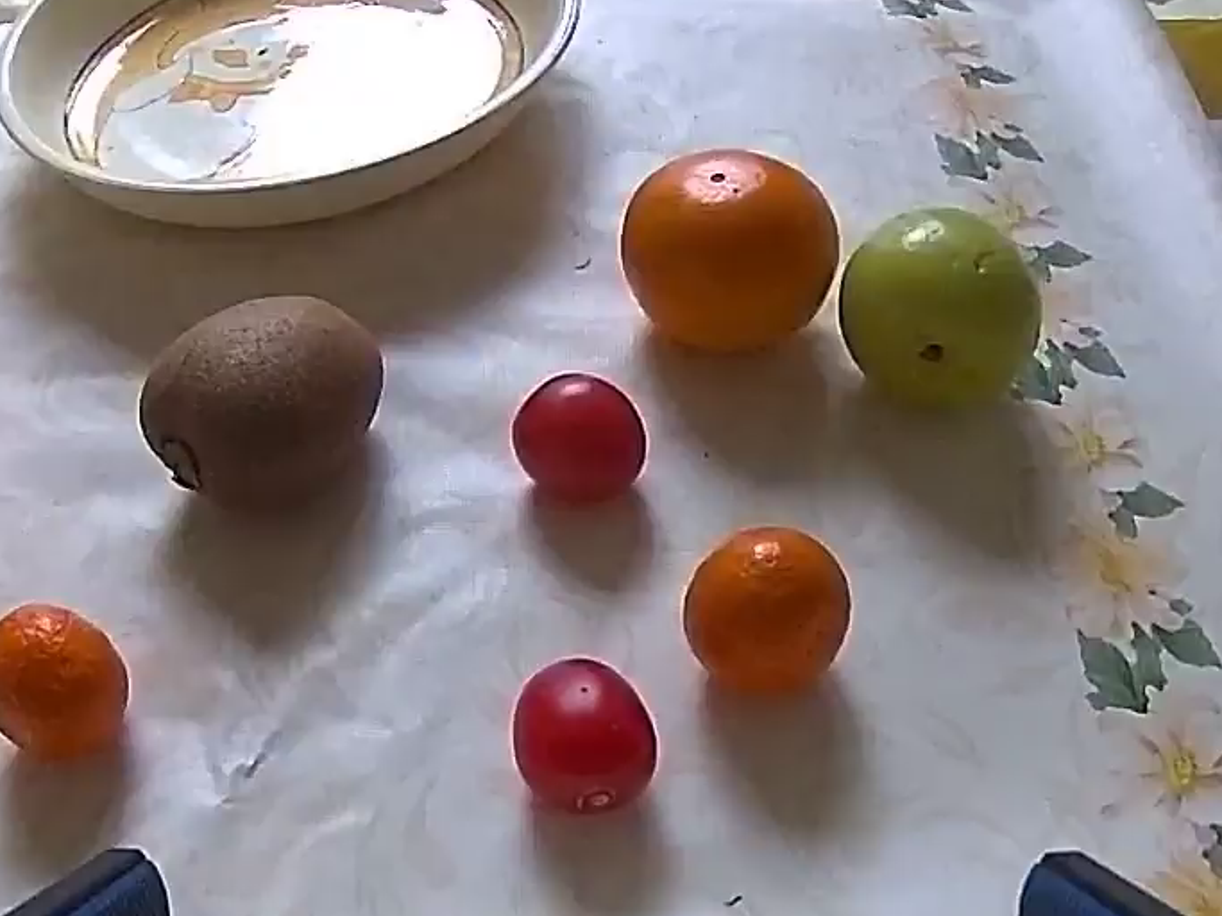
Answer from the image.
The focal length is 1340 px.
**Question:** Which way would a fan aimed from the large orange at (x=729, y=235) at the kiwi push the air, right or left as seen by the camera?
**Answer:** left

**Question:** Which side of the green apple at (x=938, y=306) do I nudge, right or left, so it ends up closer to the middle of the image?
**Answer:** right

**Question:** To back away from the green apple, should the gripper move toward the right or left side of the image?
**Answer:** left

